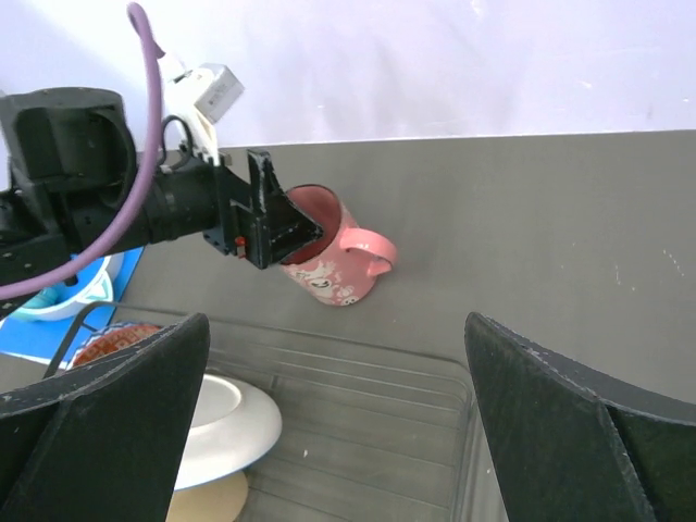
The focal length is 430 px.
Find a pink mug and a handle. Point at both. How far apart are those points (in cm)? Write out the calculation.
Pink mug: pixel (337, 269), depth ≈ 41.0 cm
Handle: pixel (363, 239), depth ≈ 38.6 cm
Offset across the image ≈ 3.6 cm
Depth offset = 41.0 - 38.6 = 2.4 cm
Straight-line distance = √(offset across the image² + depth offset²) = √(3.6² + 2.4²) = 4.3 cm
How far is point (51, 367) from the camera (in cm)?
55.8
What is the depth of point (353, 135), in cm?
58.8
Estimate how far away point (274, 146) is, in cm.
64.8
